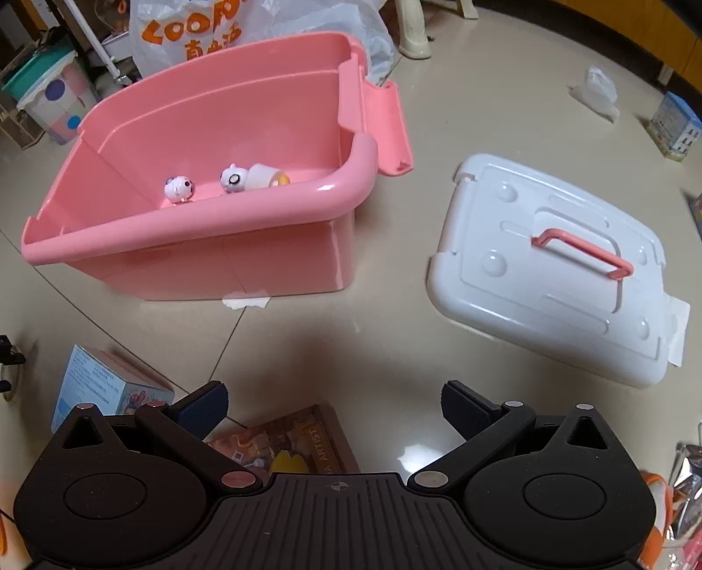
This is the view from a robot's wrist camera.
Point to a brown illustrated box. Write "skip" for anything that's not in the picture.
[298, 443]
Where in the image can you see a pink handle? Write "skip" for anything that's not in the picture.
[587, 251]
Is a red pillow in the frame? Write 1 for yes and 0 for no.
0
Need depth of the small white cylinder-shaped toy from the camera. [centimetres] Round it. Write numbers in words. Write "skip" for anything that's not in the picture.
thirty centimetres
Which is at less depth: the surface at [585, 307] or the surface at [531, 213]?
the surface at [585, 307]
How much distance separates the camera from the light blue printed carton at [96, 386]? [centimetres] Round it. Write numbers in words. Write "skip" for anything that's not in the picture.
twenty-one centimetres
